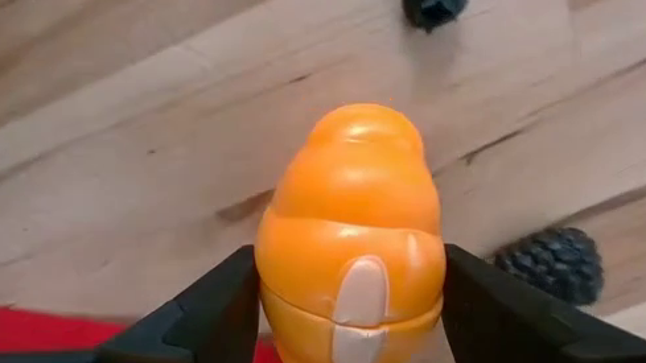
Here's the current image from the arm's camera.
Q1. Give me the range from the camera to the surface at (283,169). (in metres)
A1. 0.118

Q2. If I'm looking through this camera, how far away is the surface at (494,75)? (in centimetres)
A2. 11.3

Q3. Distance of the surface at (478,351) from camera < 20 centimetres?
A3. yes

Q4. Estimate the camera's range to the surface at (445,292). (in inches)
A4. 3.8

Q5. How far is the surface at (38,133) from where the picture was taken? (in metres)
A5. 0.110

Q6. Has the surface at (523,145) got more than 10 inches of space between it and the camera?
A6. no

